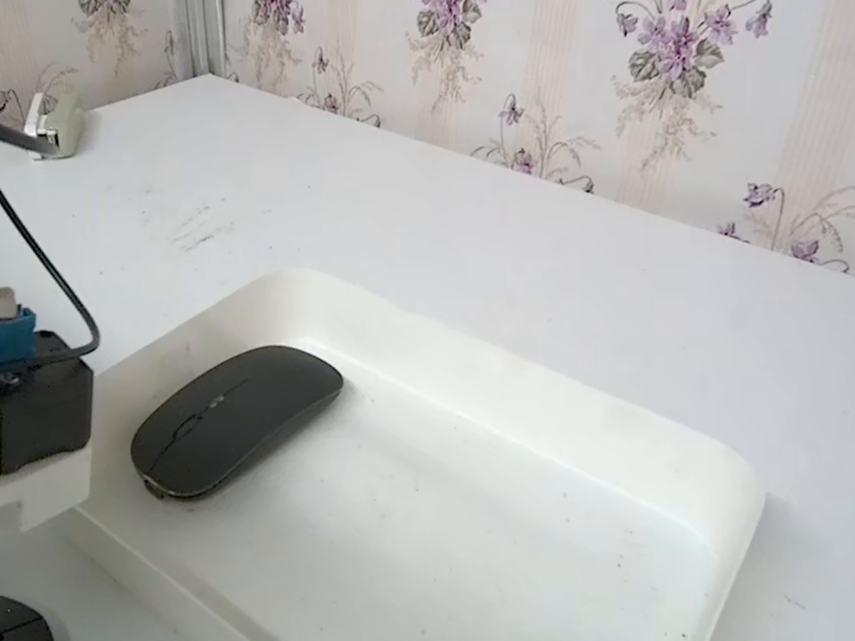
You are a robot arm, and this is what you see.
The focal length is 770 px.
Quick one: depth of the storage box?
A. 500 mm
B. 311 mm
B
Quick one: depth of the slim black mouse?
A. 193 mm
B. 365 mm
B
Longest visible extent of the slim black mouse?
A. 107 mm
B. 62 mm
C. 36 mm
A
